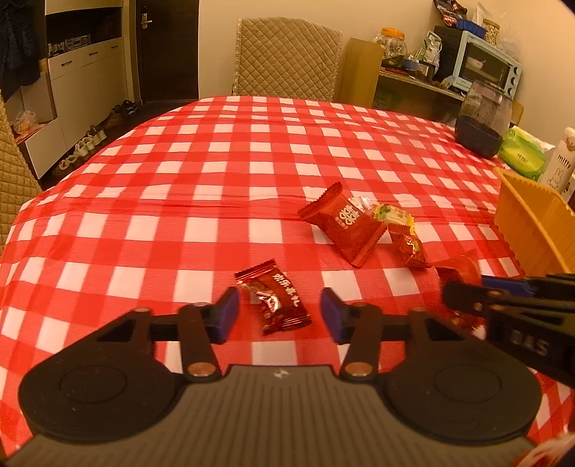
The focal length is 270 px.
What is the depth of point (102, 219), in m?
0.215
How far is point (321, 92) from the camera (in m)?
1.025
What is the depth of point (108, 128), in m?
2.001
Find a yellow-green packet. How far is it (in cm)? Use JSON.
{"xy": [393, 215], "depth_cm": 24.6}
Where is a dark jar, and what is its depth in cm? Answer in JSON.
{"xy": [482, 119], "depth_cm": 41.0}
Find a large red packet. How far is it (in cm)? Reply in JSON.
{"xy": [344, 224], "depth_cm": 21.1}
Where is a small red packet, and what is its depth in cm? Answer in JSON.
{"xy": [410, 247], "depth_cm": 20.6}
